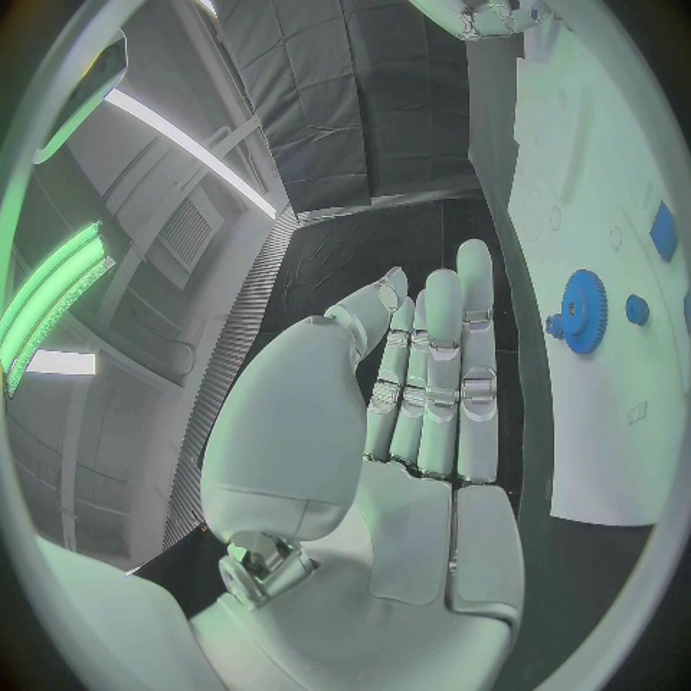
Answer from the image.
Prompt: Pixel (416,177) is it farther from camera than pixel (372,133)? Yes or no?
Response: yes

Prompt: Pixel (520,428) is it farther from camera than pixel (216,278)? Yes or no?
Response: no

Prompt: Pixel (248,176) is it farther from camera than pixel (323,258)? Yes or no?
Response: yes

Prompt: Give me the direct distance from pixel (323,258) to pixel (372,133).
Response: about 65.3 centimeters

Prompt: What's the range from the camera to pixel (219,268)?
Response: about 167.2 centimeters

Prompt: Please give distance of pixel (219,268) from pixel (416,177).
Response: about 186.8 centimeters

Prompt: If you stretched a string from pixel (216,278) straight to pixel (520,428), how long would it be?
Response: about 239.6 centimeters

